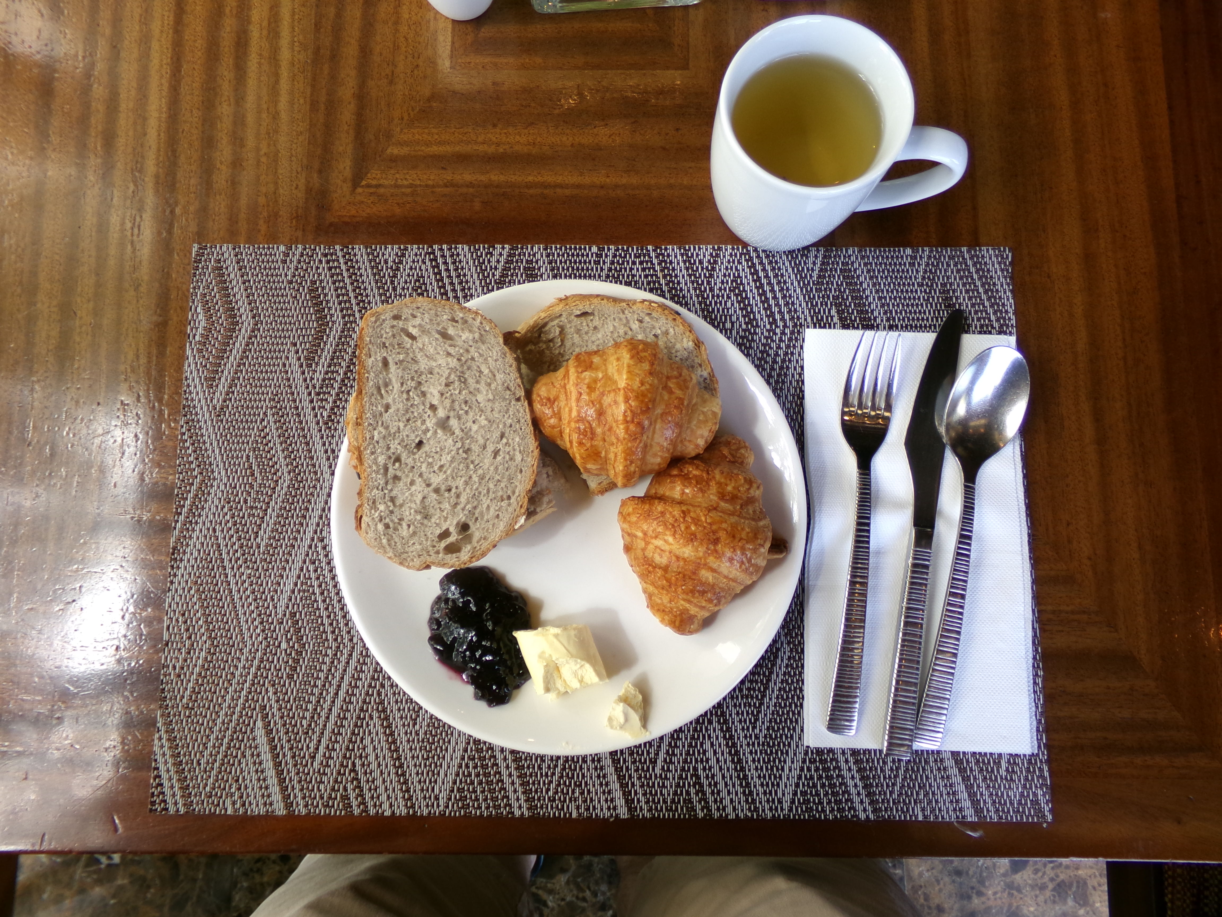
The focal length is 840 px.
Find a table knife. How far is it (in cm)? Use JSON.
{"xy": [924, 522], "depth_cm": 43.1}
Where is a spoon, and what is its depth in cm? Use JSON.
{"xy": [972, 443], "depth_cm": 43.6}
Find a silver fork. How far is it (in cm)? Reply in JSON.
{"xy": [864, 445], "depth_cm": 43.9}
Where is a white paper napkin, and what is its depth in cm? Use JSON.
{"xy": [991, 565], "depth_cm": 43.4}
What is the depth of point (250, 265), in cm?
46.8
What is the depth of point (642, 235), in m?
0.473
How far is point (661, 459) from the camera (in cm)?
39.6
